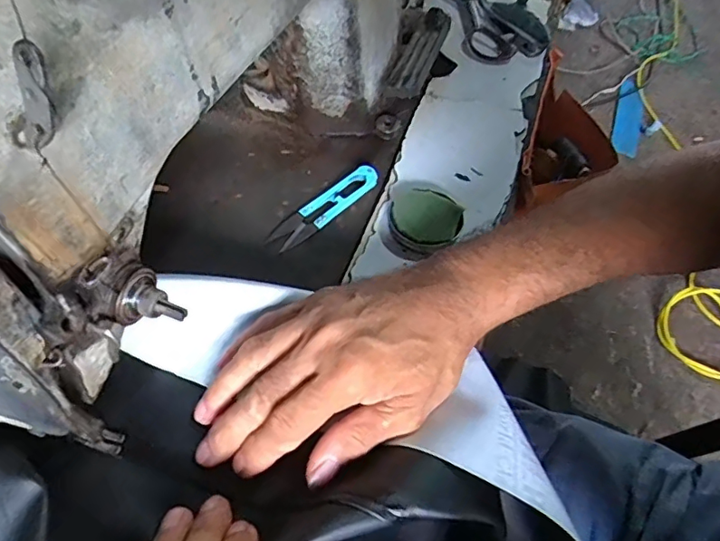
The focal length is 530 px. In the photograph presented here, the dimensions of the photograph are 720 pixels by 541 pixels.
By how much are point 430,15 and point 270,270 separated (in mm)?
267

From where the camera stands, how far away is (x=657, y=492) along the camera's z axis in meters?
0.474

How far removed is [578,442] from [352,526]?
328 millimetres

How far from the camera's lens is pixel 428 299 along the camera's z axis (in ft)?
0.994

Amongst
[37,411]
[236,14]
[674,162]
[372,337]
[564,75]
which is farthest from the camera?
[564,75]

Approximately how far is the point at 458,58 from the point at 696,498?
0.451 m

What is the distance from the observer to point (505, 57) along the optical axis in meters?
0.520

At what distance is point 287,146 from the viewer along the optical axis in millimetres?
448

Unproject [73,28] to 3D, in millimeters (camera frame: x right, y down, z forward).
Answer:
(-82, -70, 156)

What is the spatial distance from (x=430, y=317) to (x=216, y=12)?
181 millimetres

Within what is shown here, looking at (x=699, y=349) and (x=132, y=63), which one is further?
(x=699, y=349)

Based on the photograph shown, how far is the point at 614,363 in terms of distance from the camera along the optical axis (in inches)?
45.85

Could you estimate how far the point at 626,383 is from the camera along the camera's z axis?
113.8 centimetres

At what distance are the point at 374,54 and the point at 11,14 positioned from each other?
30.3 cm

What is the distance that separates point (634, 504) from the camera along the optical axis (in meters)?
0.462

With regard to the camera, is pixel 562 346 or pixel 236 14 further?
pixel 562 346

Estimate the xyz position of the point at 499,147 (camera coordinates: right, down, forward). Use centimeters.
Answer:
(12.0, -10.6, 45.4)

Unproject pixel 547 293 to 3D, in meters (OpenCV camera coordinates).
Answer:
(0.113, 0.014, 0.317)

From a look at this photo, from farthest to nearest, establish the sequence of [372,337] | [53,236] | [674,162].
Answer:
[674,162]
[372,337]
[53,236]

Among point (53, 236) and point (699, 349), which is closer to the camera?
point (53, 236)

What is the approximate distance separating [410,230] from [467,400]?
131 millimetres

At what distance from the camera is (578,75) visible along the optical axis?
1.757 metres

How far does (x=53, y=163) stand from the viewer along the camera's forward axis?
0.529 ft
